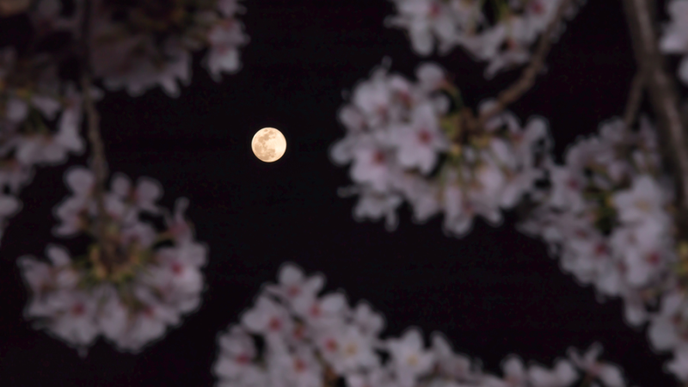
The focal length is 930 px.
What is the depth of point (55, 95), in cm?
54.8
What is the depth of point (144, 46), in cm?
55.8
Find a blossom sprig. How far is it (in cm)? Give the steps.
Location: (435, 151)
Edges: (342, 124), (542, 175)
Span in pixels = sqrt((542 - 342)^2 + (175 - 124)^2) = 206 px
Actual span ≈ 11.9 cm
Depth = focal length * actual span / span in pixels = 930 * 11.9 / 206 = 53.7 cm
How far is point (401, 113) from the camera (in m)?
0.535
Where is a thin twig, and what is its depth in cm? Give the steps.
Location: (634, 99)
Edges: (626, 126), (641, 71)
Span in pixels = sqrt((641 - 626)^2 + (126 - 71)^2) = 57 px
Actual span ≈ 3.1 cm
Depth = focal length * actual span / span in pixels = 930 * 3.1 / 57 = 50.6 cm
